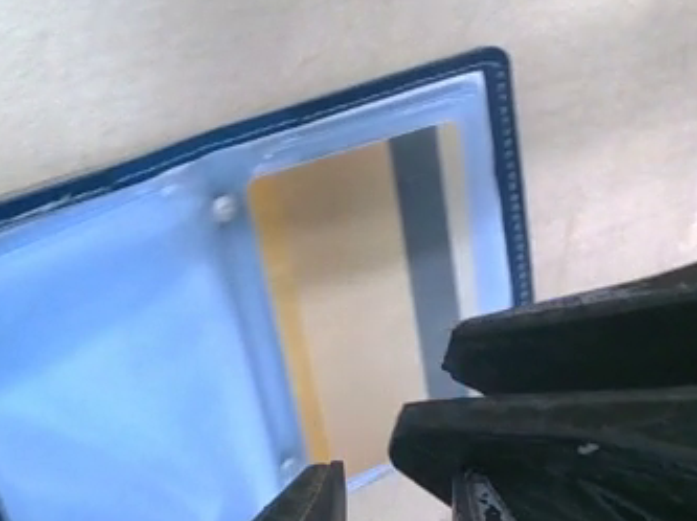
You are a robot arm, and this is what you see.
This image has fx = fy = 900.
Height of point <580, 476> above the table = 105 mm
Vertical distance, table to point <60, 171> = 0 mm
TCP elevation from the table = 82 mm
